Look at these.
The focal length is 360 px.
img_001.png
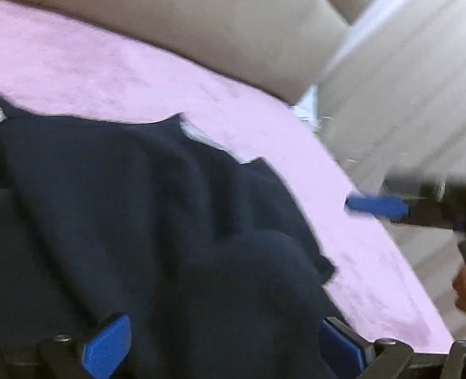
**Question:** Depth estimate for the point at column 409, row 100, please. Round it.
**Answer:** 1.3 m.

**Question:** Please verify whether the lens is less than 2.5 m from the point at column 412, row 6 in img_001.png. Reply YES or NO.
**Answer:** YES.

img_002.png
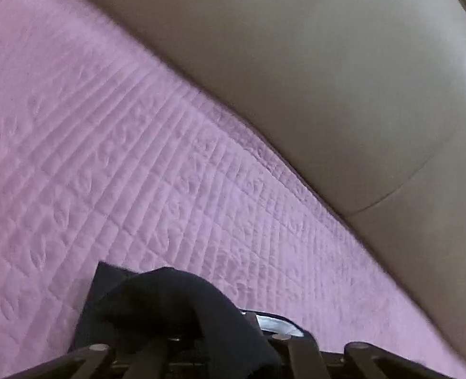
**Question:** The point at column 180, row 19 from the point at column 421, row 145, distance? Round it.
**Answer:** 0.3 m.

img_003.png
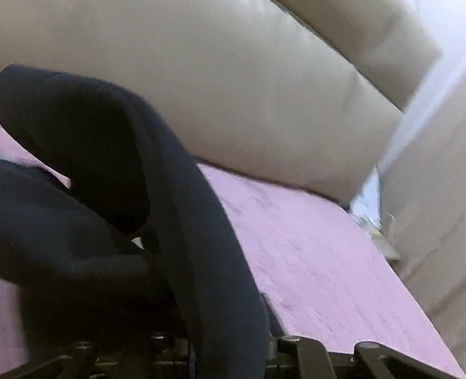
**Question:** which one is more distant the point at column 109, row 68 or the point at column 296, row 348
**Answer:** The point at column 109, row 68.

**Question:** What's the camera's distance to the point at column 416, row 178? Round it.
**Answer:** 1.3 m.

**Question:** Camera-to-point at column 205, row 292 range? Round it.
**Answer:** 0.1 m.

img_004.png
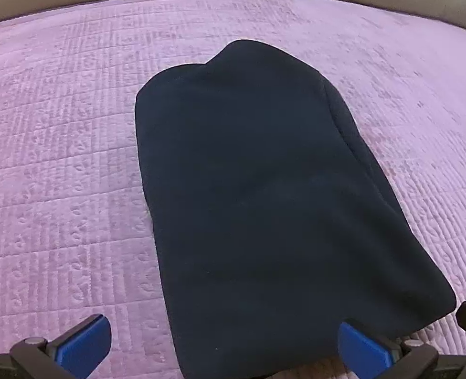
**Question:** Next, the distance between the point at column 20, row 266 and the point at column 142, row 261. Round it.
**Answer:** 0.1 m.

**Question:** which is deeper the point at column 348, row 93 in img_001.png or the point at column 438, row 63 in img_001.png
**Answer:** The point at column 348, row 93 in img_001.png.

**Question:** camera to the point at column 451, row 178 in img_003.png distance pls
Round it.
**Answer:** 1.2 m.

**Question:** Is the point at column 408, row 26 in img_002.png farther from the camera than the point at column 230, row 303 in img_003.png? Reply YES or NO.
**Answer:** YES.

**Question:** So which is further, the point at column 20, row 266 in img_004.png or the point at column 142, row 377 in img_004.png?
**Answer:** The point at column 20, row 266 in img_004.png.

